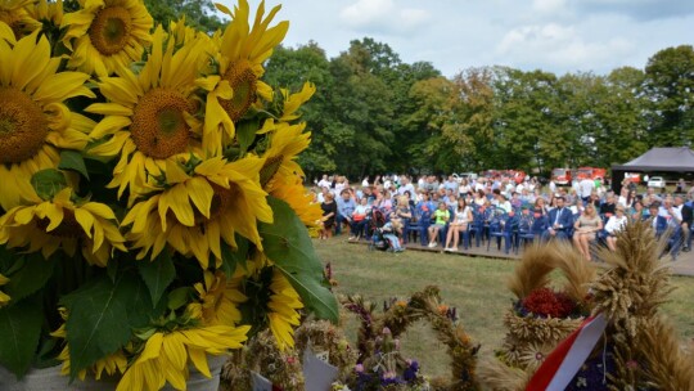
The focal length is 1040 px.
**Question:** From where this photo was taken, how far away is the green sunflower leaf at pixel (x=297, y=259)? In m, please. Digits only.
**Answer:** 1.317

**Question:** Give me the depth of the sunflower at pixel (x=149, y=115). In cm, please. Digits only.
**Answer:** 129.3

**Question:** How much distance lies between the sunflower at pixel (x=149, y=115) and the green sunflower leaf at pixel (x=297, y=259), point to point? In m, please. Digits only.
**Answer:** 0.258

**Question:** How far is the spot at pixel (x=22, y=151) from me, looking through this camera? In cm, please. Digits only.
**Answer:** 128.7

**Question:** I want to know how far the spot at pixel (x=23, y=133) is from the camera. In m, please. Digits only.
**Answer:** 1.286

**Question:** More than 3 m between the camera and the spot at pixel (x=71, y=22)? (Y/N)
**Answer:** N.

